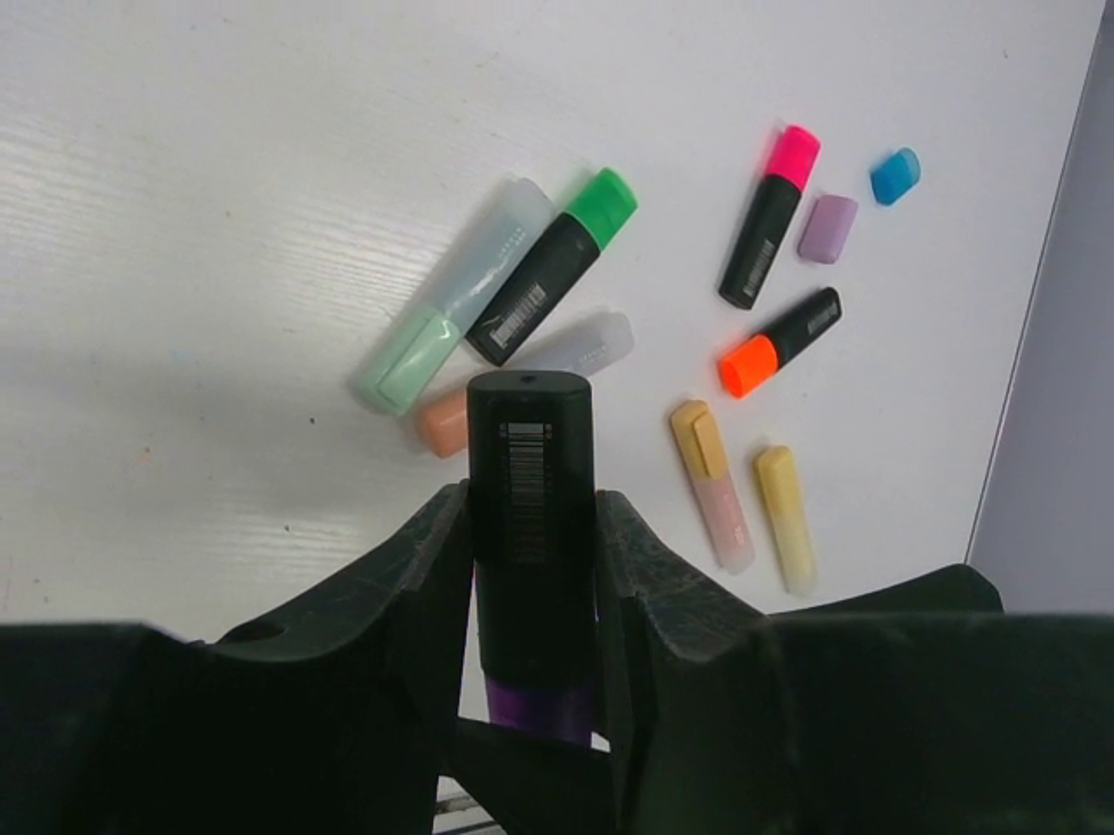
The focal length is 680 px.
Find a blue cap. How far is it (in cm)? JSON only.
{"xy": [899, 173], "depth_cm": 43.8}
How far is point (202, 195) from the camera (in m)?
0.24
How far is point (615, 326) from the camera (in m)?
0.34
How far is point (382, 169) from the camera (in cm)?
26.8
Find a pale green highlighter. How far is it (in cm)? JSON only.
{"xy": [474, 270], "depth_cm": 28.9}
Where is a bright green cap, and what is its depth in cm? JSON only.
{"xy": [604, 200], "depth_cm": 31.3}
